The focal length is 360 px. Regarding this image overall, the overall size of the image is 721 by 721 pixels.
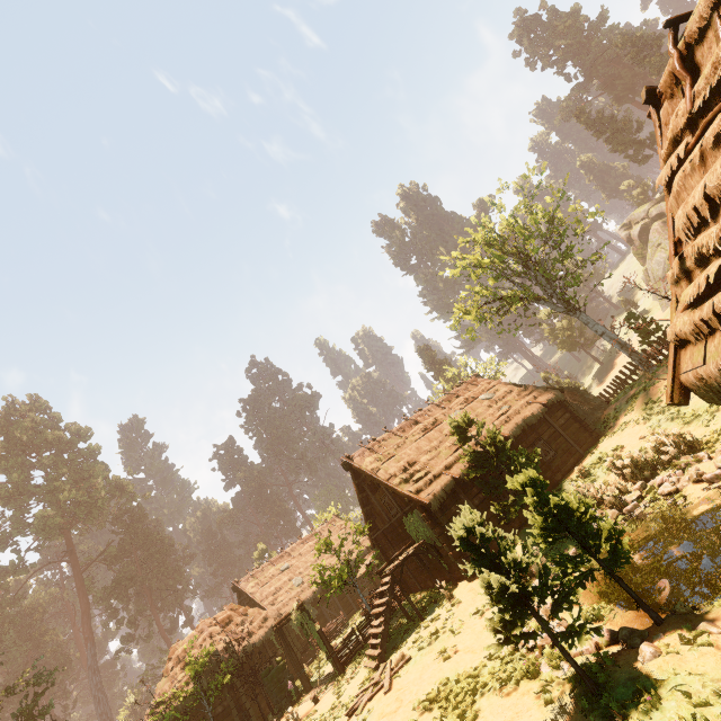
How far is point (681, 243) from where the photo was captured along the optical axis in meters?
6.83

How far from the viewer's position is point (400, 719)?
958 cm

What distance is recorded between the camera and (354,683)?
1392 cm

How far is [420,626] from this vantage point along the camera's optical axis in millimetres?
14203

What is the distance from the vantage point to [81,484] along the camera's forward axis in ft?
167

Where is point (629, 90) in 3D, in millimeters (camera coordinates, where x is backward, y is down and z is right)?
(-58969, -44134, 43950)

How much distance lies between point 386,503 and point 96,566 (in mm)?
72064

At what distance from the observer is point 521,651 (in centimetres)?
905

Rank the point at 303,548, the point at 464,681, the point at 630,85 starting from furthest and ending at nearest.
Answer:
the point at 630,85 → the point at 303,548 → the point at 464,681

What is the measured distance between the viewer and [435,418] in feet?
74.2

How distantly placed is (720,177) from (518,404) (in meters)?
17.6

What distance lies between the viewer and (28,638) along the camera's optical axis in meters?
49.9

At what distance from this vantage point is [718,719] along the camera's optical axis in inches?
196

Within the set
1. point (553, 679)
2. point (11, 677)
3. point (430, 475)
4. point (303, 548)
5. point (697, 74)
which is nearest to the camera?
point (697, 74)

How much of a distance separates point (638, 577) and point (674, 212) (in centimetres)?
967

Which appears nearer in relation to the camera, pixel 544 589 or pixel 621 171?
pixel 544 589

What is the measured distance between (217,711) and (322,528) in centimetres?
1826

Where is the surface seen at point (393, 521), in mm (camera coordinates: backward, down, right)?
(-19016, 8468, 1753)

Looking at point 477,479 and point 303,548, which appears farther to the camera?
point 303,548

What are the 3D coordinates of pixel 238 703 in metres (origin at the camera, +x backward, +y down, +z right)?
(-20.16, 19.18, -6.83)

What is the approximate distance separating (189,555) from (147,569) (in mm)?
9380

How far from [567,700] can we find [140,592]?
2558 inches

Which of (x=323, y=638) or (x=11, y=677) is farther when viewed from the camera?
(x=11, y=677)
